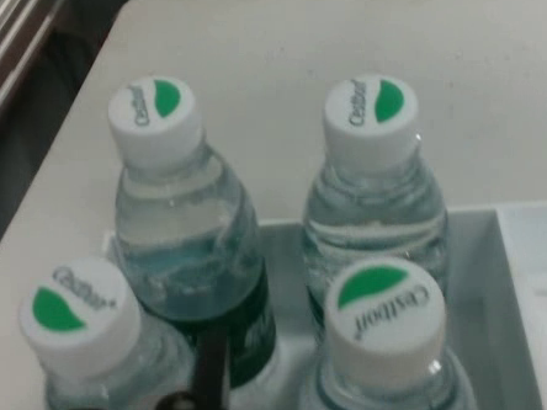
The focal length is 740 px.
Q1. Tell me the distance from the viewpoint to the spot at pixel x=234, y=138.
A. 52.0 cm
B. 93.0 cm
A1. A

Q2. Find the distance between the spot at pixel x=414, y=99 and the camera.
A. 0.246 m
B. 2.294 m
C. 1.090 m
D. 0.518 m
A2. A

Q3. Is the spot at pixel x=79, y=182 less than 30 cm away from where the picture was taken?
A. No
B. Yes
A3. A

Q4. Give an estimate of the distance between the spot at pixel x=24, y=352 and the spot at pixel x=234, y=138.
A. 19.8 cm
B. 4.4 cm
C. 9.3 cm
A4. A

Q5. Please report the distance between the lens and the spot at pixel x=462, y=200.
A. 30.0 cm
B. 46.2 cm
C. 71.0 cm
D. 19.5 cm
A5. B

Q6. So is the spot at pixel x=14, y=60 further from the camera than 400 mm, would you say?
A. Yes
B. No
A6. A

